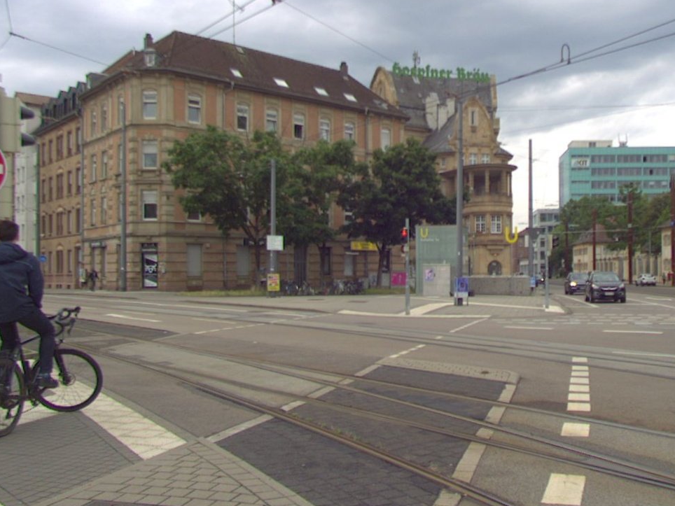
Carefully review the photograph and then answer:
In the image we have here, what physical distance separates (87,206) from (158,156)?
11.0m

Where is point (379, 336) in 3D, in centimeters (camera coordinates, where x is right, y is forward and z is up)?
(102, 1655, -192)

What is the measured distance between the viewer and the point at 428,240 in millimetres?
41256

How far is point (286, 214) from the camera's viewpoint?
167 feet

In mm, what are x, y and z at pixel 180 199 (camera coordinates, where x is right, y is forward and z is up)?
(-9630, 44734, 3222)

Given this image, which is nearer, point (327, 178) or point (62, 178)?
point (327, 178)

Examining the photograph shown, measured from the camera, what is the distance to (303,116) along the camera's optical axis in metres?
58.5

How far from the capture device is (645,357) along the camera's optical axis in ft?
38.1

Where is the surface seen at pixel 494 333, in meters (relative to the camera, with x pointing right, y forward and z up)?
(3.87, 16.84, -1.92)

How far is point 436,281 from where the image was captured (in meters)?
40.0

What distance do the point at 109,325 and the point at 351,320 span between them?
23.8 ft

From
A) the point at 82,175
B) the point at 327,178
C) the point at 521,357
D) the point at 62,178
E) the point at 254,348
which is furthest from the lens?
the point at 62,178

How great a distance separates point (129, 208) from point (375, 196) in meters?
17.4

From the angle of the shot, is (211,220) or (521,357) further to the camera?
(211,220)

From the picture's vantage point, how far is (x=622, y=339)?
14.7m

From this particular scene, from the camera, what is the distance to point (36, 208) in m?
67.1

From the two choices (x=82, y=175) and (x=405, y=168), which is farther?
(x=82, y=175)

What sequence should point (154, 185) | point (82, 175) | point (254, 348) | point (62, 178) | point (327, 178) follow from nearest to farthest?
1. point (254, 348)
2. point (327, 178)
3. point (154, 185)
4. point (82, 175)
5. point (62, 178)

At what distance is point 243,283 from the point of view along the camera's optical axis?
2159 inches

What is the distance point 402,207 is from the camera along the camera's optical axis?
51748mm

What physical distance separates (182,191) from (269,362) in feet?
137

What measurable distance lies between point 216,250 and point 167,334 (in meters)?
36.7

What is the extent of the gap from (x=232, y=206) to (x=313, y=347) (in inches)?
1310
